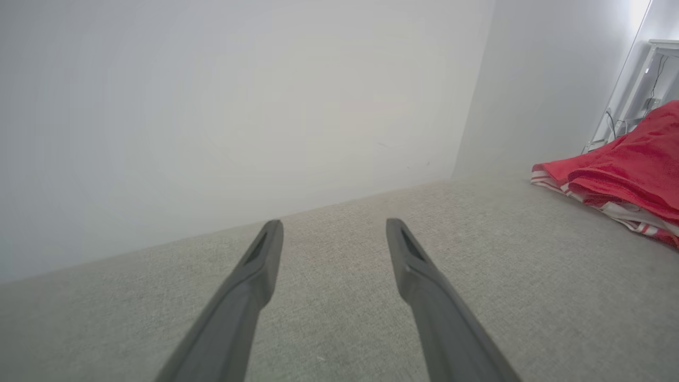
**Question:** Compare the depth of the spot at 216,26 and the spot at 495,231; which is closer to the camera?
A) the spot at 216,26
B) the spot at 495,231
**Answer:** B

**Question:** Compare the depth of the spot at 252,18 and the spot at 325,233; which is closer to the camera?
A) the spot at 325,233
B) the spot at 252,18
**Answer:** A

**Question:** Compare the depth of the spot at 550,312 and the spot at 52,37; which is closer to the camera?
A) the spot at 52,37
B) the spot at 550,312
**Answer:** B

